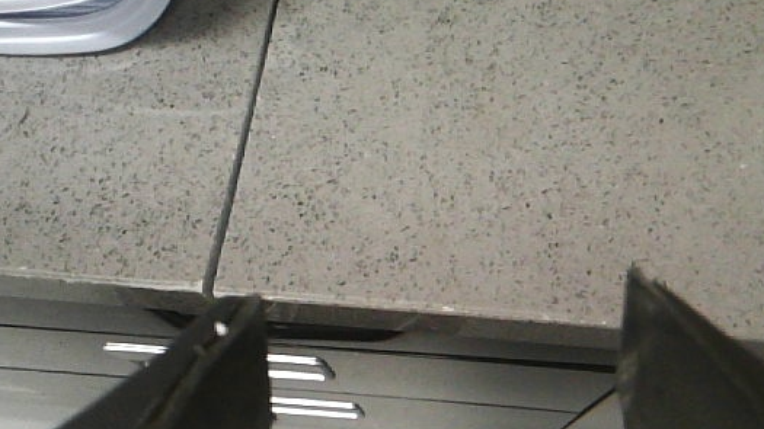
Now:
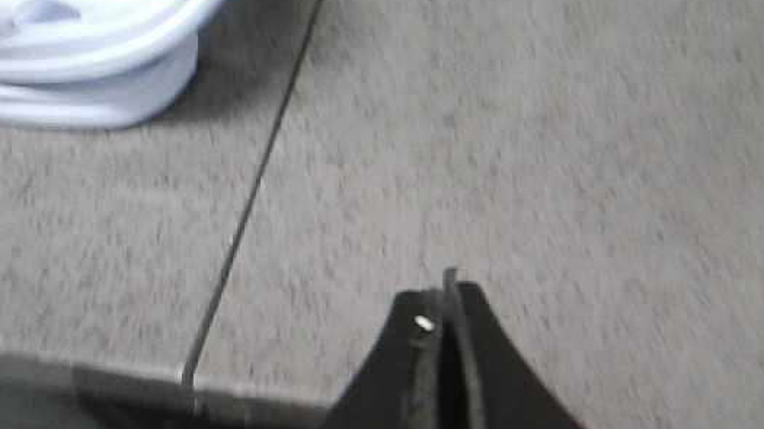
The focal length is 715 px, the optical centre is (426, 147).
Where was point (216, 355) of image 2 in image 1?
[231, 269]
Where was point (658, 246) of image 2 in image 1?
[659, 132]
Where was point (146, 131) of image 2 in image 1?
[135, 52]
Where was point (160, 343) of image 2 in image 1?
[178, 260]
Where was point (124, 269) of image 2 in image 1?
[133, 193]
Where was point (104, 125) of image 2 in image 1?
[91, 50]
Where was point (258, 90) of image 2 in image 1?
[244, 1]
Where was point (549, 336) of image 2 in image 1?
[552, 229]
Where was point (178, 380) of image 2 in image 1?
[199, 291]
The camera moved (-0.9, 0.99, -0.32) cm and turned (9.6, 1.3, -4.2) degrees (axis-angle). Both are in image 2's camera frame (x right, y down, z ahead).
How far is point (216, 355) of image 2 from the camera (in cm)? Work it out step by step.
Match in image 1: (231, 269)
Lens distortion: small
Corrected for the turn = (231, 269) rotated by (-9.6, -1.3, 4.2) degrees = (191, 382)
Disparity in y = 382 - 355 = 27 px
Pixels from centre = 382 - 147 = 235 px
Depth = (focal length * move down - pixels from centre * move ahead) / disparity = (715 * 0.99 - 235 * (-0.32)) / 27 = (707.85 - (-75.2)) / 27 = 783.05 / 27 = 29.0 cm
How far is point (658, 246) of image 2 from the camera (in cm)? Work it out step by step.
Match in image 1: (659, 132)
Lens distortion: small
Corrected for the turn = (659, 132) rotated by (-9.6, -1.3, 4.2) degrees = (640, 269)
Disparity in y = 269 - 246 = 23 px
Pixels from centre = 269 - 147 = 122 px
Depth = (focal length * move down - pixels from centre * move ahead) / disparity = (715 * 0.99 - 122 * (-0.32)) / 23 = (707.85 - (-39.04)) / 23 = 746.89 / 23 = 32.5 cm
